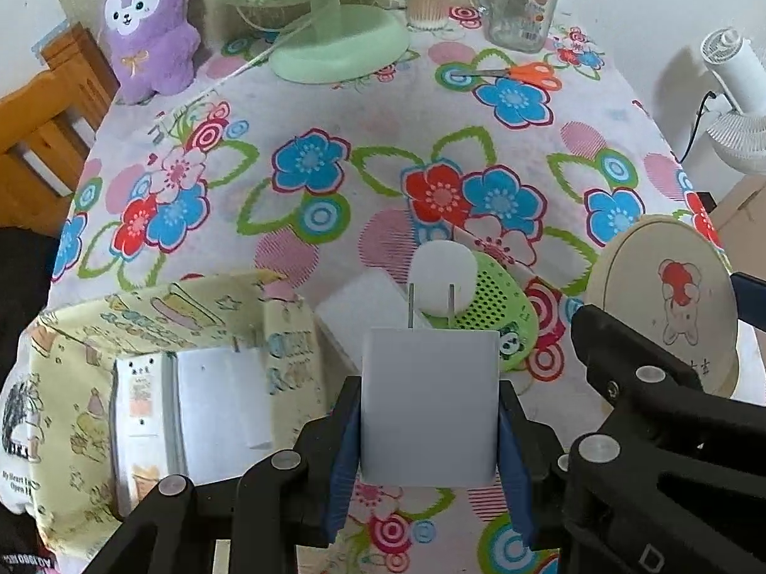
**How wide is the white block at 429,386, for grasping purposes (mm)? Number only.**
37

**Which one's nearer, the white block at 429,386 or the purple plush at 153,43?**
white block

**Determine the distance from the purple plush at 153,43 to the white block at 429,386. Give it in mm. Number only.**
501

